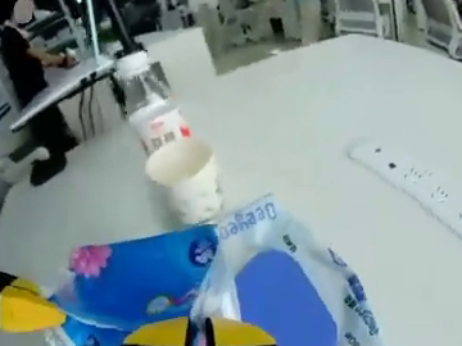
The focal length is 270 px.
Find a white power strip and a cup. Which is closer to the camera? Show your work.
White power strip: at (422, 183), depth ≈ 22.5 cm
Cup: at (182, 165), depth ≈ 25.1 cm
Compare the depths: 22.5 < 25.1
Closer to the camera: white power strip
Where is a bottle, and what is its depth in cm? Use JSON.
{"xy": [157, 119], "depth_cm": 26.5}
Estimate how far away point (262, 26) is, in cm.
395.5
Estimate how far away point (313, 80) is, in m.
0.491
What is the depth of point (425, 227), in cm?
19.2
